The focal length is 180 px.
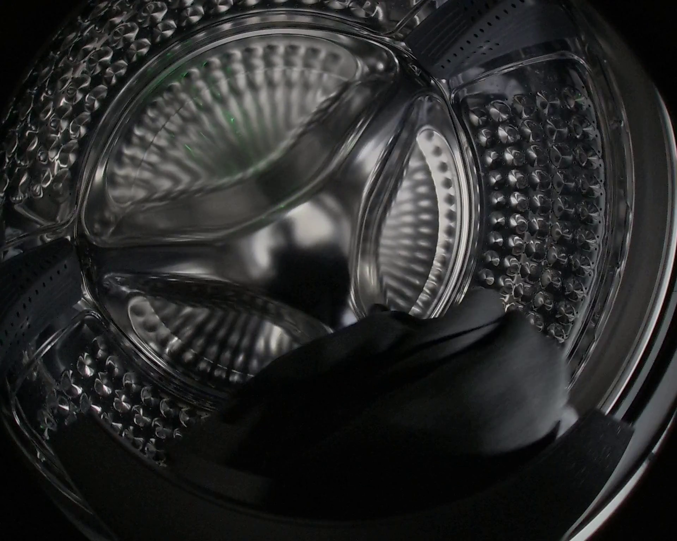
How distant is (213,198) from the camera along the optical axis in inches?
4.88

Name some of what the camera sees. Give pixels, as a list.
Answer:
- drum (233,140)
